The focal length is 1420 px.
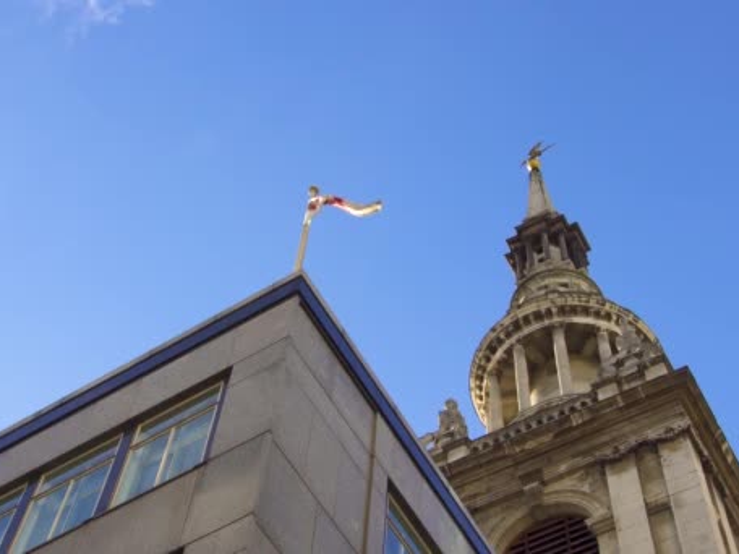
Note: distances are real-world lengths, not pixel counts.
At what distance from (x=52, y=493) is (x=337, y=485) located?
15.2 feet

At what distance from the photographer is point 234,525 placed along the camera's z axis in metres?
17.9

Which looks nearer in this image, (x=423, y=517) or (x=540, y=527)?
(x=423, y=517)

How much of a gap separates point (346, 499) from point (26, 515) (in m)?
5.06

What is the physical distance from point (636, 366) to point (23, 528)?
32405 mm

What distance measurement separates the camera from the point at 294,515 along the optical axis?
1883 centimetres

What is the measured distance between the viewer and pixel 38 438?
925 inches

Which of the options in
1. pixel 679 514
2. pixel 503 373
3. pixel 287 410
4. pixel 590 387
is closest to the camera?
pixel 287 410

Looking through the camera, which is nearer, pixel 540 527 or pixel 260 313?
pixel 260 313

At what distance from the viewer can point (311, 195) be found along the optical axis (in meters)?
28.3

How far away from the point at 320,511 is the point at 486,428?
4066 centimetres

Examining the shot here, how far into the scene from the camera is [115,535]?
63.7 ft

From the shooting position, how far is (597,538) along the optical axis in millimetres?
44281

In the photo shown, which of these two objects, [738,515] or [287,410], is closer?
[287,410]

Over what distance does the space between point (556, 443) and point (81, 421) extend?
2774 centimetres

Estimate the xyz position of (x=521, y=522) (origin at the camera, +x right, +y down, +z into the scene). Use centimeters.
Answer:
(502, 813, 4687)

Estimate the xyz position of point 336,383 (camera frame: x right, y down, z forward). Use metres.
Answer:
(-0.53, 1.68, 22.46)

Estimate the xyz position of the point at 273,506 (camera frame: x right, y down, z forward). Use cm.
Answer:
(-125, 298, 1843)

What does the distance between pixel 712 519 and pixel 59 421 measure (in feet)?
81.3

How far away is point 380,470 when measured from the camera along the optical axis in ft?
73.5

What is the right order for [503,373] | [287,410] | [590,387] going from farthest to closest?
[503,373]
[590,387]
[287,410]

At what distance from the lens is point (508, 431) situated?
1951 inches

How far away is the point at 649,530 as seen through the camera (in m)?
42.7
